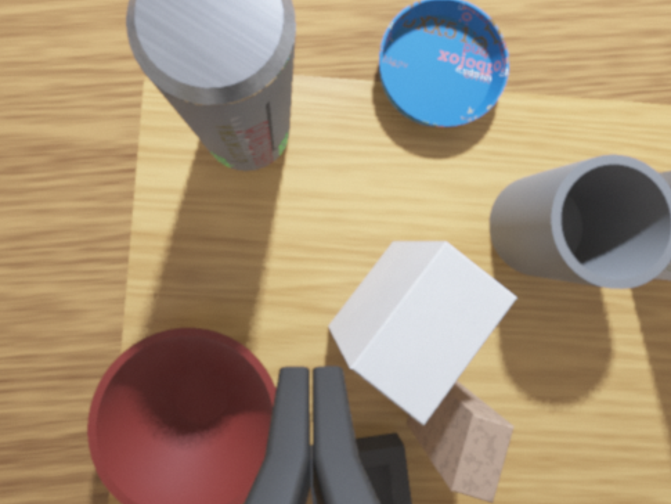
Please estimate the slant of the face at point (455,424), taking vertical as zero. 0 deg
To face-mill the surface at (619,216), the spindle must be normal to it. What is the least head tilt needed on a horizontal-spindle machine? 1 deg
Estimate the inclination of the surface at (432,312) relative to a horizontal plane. 0 deg
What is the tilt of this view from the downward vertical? 7 deg
